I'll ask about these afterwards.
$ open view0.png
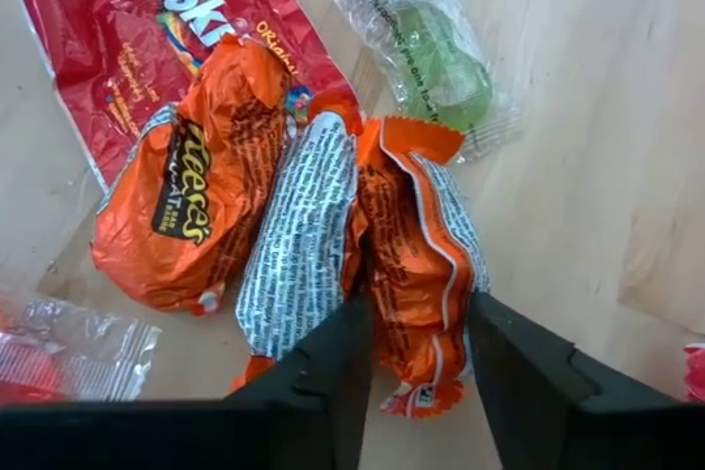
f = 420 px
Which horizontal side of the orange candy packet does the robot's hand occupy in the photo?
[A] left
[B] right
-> B
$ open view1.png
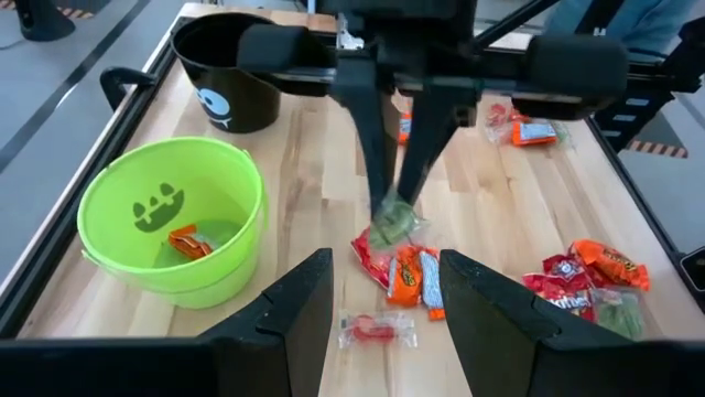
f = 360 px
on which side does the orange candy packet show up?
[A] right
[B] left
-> A
